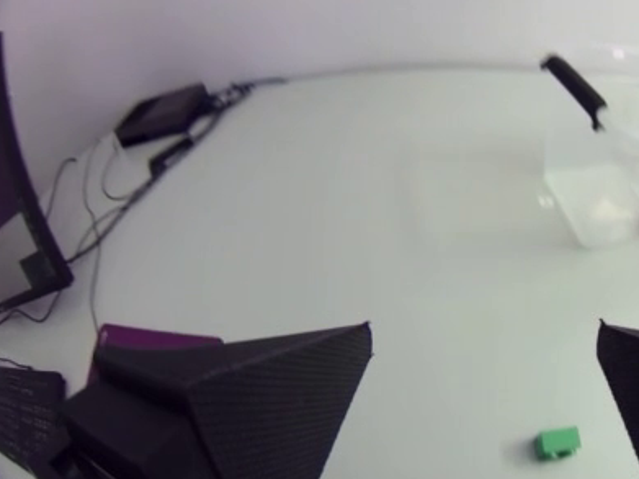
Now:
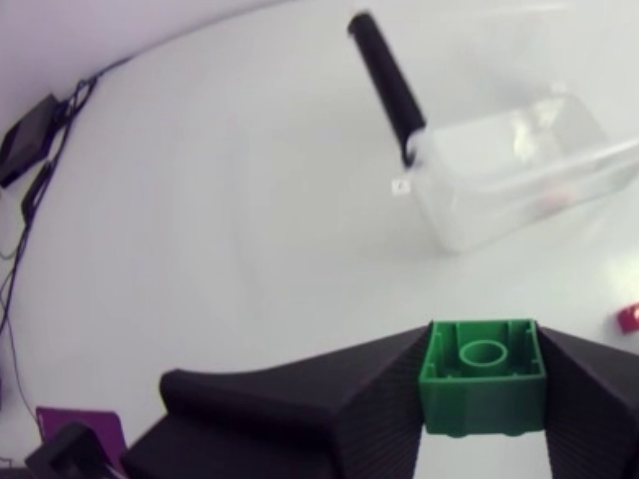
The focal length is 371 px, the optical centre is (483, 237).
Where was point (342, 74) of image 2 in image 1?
[491, 128]
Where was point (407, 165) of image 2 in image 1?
[595, 129]
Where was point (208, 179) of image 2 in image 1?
[377, 177]
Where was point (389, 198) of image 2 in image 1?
[535, 209]
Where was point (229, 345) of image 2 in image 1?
[384, 293]
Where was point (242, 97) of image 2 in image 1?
[407, 130]
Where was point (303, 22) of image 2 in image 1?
[452, 90]
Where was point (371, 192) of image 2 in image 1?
[521, 203]
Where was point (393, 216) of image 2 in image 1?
[538, 220]
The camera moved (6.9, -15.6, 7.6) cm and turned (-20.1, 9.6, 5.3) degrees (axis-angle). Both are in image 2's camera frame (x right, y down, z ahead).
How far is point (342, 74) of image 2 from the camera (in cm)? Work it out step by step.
Match in image 1: (491, 128)
Lens distortion: too large to triangulate
Depth by eye ~ 39.1 cm
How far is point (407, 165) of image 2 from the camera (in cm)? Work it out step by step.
Match in image 1: (595, 129)
Lens distortion: too large to triangulate
Depth by eye ~ 17.3 cm
